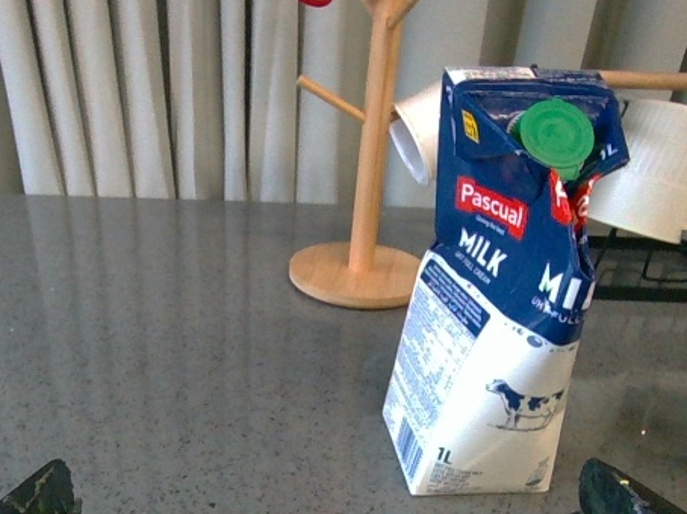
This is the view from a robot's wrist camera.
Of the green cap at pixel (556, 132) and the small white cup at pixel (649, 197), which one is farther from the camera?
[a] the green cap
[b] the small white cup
b
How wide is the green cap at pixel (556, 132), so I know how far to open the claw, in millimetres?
29mm
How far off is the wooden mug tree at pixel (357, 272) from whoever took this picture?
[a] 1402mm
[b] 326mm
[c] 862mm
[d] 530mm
d
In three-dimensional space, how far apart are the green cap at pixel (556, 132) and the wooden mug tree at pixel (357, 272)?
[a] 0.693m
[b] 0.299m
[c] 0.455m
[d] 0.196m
b
